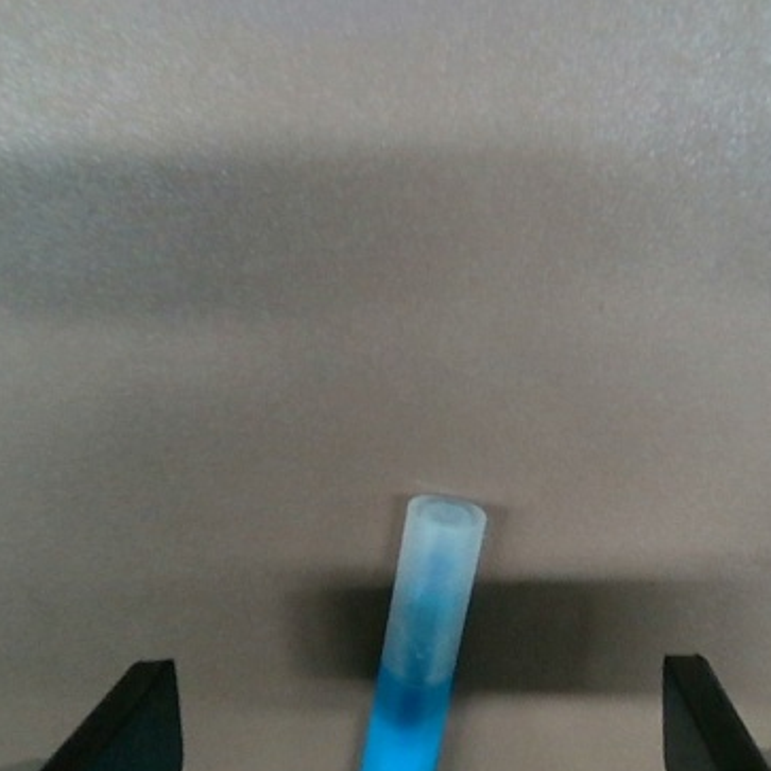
How much space is there between your fingertips and the blue marker seen at (415, 710) (inches)? Answer: approx 0.3 inches
